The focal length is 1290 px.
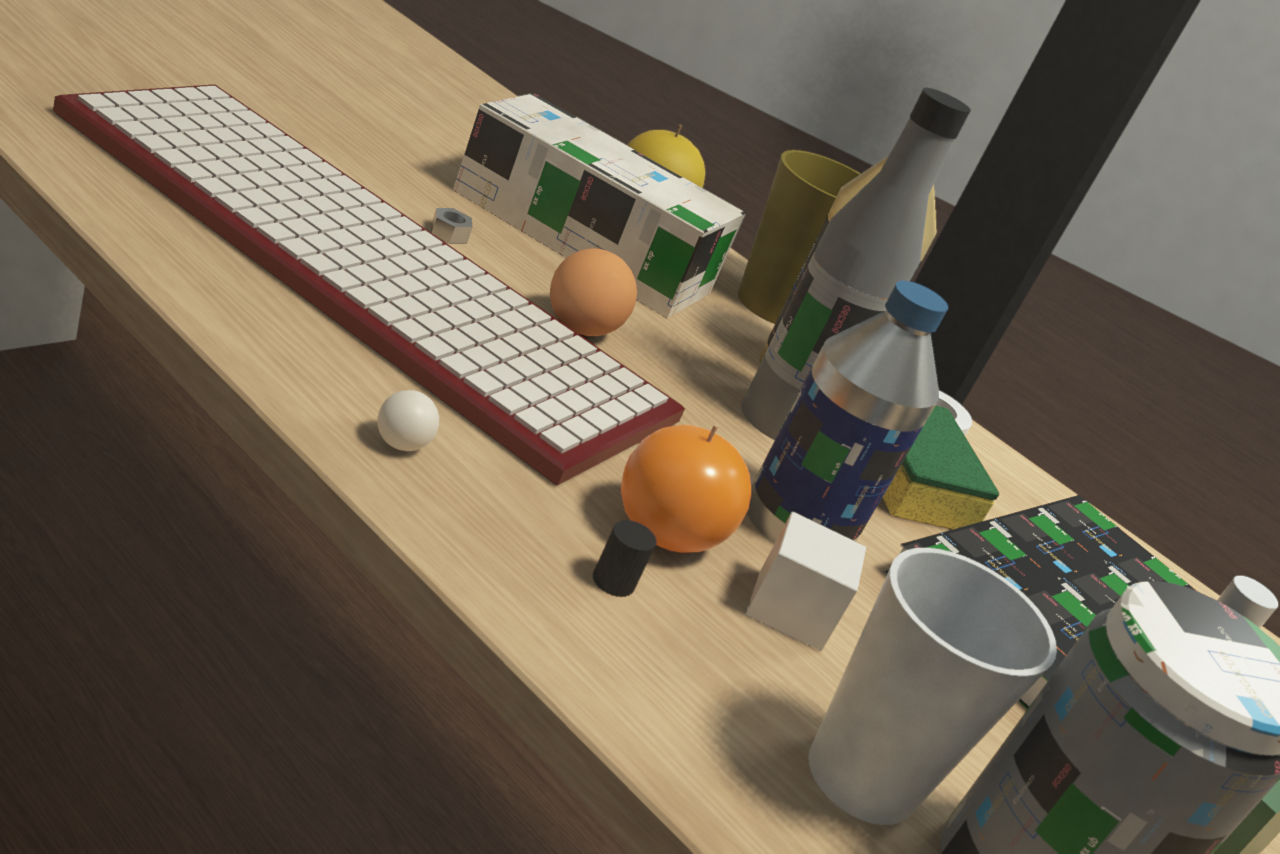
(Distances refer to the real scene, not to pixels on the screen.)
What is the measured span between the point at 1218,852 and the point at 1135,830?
175mm

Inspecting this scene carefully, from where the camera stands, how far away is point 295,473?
64.7 centimetres

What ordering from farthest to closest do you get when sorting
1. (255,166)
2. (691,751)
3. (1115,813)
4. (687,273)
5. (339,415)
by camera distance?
(687,273), (255,166), (339,415), (691,751), (1115,813)

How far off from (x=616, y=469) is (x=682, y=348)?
0.180 m

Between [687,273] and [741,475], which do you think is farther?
[687,273]

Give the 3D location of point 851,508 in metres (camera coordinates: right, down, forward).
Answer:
(0.116, 0.045, 0.712)

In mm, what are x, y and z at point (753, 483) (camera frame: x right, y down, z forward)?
(66, 33, 750)

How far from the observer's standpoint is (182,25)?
40.92 inches

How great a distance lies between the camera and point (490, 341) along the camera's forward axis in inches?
30.37

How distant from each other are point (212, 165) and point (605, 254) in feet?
0.839

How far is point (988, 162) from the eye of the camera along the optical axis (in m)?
2.325

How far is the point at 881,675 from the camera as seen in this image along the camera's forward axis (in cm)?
53.7

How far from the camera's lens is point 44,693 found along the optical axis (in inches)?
51.89

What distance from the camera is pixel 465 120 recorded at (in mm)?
1094

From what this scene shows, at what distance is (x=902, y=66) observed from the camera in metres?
3.866

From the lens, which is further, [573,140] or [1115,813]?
[573,140]

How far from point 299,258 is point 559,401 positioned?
181 mm
